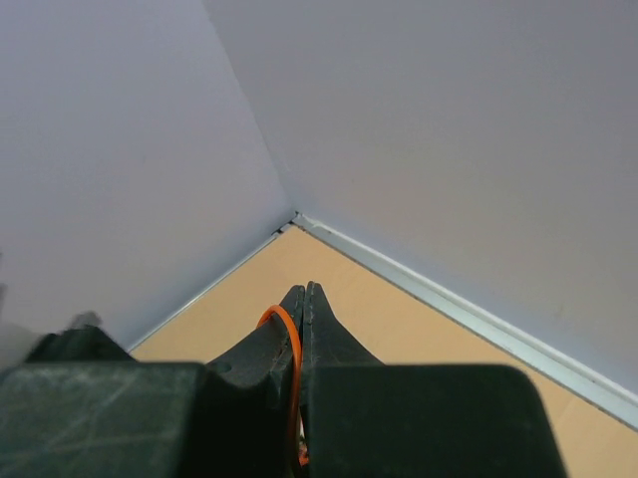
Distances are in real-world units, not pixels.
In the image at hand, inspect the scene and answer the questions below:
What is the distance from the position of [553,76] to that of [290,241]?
53.0cm

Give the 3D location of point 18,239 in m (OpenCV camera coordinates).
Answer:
(-0.407, -0.003, 0.524)

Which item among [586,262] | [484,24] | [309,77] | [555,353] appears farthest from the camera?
[309,77]

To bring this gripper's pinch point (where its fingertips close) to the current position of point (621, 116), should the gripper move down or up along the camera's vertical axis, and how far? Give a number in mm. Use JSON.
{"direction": "up", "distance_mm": 98}

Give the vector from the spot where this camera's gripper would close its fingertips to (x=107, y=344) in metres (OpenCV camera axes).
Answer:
(-0.094, 0.028, 0.033)

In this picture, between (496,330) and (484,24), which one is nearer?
(484,24)

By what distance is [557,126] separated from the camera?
0.921ft

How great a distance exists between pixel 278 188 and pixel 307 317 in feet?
2.159

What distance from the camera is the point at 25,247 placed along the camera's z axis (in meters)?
0.532

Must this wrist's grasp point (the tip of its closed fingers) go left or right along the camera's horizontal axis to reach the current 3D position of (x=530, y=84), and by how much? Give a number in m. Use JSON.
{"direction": "right", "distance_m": 0.154}

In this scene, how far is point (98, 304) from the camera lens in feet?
2.050

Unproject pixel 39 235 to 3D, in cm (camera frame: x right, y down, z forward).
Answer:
(-38.8, -0.9, 53.7)

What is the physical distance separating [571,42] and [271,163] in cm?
53.5

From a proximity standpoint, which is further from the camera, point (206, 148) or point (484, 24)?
point (206, 148)

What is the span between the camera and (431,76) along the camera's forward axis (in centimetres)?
34.3

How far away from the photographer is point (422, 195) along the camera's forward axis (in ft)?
1.508

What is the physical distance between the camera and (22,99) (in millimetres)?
469

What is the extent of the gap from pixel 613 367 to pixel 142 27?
26.54 inches

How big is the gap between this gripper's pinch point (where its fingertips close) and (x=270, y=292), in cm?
51.1

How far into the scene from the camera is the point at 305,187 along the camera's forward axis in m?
0.707

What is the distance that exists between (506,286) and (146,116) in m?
0.524

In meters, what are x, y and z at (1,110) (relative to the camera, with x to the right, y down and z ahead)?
(-0.378, -0.156, 0.461)

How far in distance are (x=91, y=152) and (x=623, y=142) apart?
586 mm

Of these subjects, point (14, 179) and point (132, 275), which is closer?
point (14, 179)

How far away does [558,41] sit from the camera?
24.7cm

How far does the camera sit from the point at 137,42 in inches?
20.24

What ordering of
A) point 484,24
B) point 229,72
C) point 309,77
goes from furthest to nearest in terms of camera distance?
point 229,72
point 309,77
point 484,24
